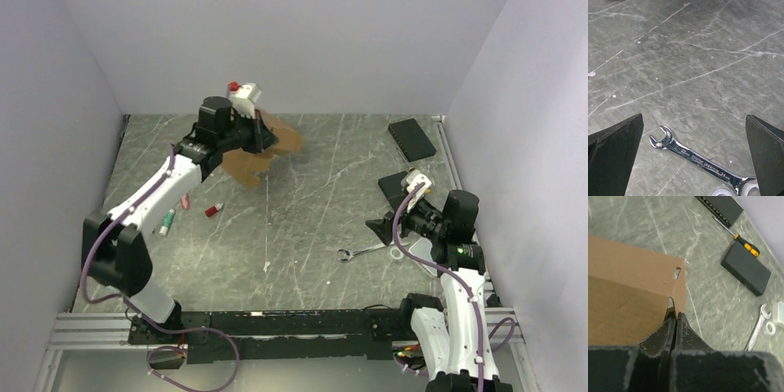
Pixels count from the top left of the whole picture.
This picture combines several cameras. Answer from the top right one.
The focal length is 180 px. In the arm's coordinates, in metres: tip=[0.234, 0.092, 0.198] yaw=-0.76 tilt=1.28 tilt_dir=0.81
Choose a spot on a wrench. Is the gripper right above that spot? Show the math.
Wrench: at (700, 156)
Where the gripper would land: (699, 148)
Offset right in the image ≈ 0.003 m
Offset up in the image ≈ -0.015 m
Image right, in the arm's axes = (cos(yaw), sin(yaw)) = (cos(-0.76), sin(-0.76)) = (0.725, -0.689)
Image up, in the arm's axes = (-sin(yaw), cos(yaw)) = (0.689, 0.725)
Move = offset right × image right + offset up × image up = 0.003 × (0.725, -0.689) + (-0.015) × (0.689, 0.725) = (-0.008, -0.013) m
Target = tip + move = (0.234, 0.092) + (-0.008, -0.013) = (0.226, 0.079) m
Length of the move = √((-0.008)² + (-0.013)²) = 0.015 m
Lined up (within 0.02 m)? 0.015 < 0.02, so yes
